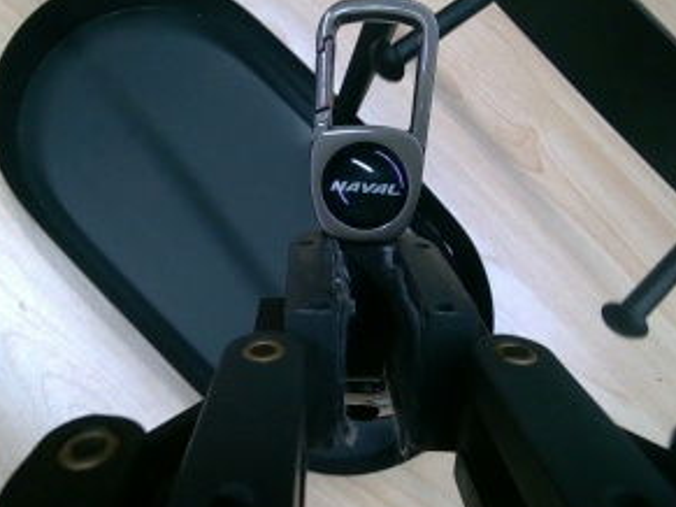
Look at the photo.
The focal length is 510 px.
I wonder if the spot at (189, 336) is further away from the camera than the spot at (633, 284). Nope.
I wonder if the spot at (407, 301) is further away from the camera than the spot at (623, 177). Nope.
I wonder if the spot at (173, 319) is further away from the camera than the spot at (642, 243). Nope.
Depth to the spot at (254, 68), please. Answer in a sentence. Judging by eye, the spot at (254, 68) is 11.3 inches from the camera.
